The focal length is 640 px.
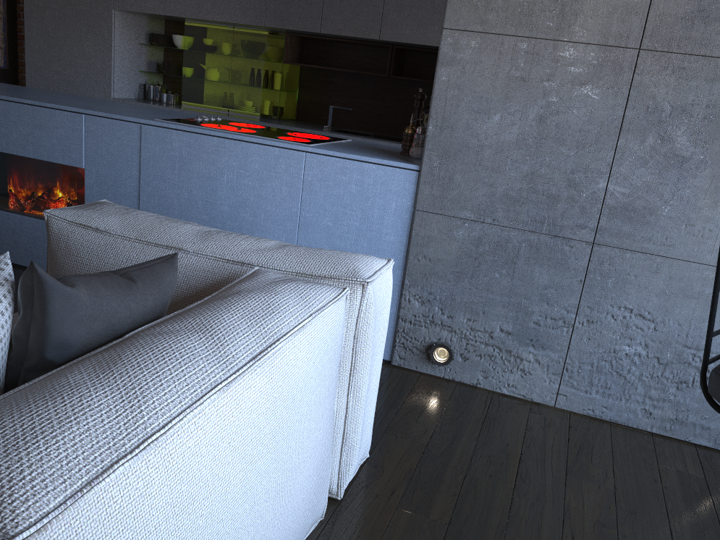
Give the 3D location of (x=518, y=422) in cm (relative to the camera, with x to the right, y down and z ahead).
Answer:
(59, 56, 236)

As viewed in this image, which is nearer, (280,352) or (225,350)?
(225,350)

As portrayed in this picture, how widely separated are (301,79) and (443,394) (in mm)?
3955

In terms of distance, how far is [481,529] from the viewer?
69.1 inches

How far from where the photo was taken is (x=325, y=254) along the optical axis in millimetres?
1743

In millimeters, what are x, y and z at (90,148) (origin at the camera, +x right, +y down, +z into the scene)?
(-1243, -558, 2966)

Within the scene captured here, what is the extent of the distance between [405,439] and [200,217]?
4.49 feet

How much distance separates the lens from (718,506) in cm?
200

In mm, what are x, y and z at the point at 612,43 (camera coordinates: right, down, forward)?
(847, -759, 2152)

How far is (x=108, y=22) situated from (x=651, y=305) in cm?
495

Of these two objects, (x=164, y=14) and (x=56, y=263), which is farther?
(x=164, y=14)

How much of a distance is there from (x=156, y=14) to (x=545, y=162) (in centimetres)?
420

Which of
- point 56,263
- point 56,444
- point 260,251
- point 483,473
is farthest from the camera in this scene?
point 483,473

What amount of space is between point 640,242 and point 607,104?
0.50 meters

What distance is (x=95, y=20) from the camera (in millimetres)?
5439

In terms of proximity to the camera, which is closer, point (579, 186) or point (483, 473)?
point (483, 473)

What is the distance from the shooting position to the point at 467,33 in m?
2.30

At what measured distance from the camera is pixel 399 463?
201 centimetres

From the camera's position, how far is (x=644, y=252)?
2.27m

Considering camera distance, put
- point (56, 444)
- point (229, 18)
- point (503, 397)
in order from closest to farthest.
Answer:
point (56, 444)
point (503, 397)
point (229, 18)

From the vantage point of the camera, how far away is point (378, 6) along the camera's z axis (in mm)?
4643

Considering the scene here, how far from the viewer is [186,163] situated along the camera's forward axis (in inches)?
111

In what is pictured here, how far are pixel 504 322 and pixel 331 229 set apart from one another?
789 mm
